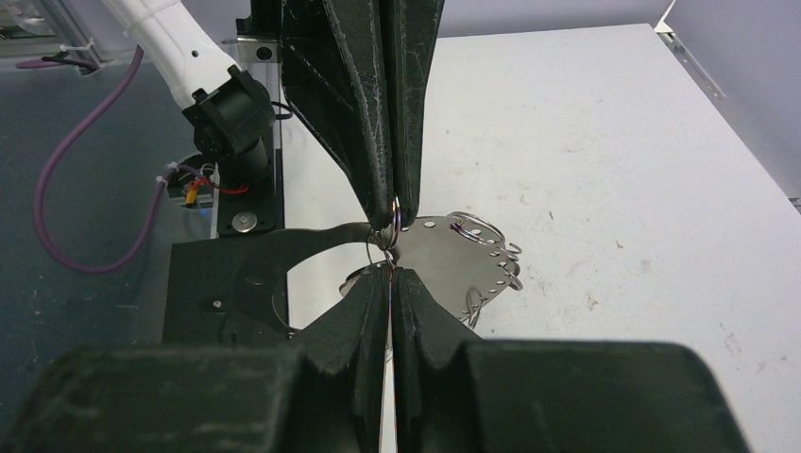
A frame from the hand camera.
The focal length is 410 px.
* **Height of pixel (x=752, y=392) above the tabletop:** 0.000 m.
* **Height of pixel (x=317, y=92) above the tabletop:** 0.343 m.
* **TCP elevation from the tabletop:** 0.311 m.
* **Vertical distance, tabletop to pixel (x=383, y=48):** 0.367 m.
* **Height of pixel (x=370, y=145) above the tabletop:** 0.352 m.
